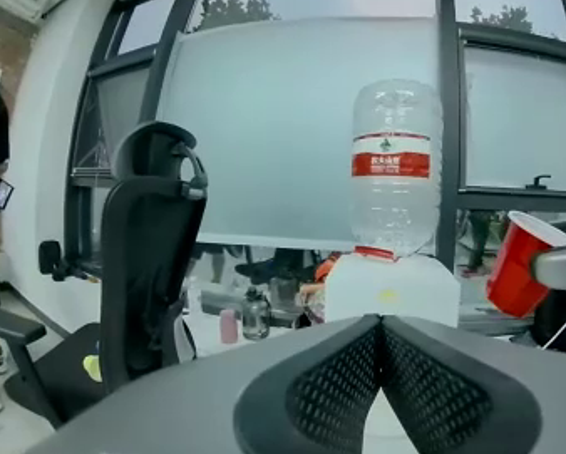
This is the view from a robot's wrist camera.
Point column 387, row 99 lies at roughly 496 mm from the camera.
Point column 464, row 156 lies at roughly 839 mm from the camera.
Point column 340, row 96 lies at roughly 1061 mm from the camera.
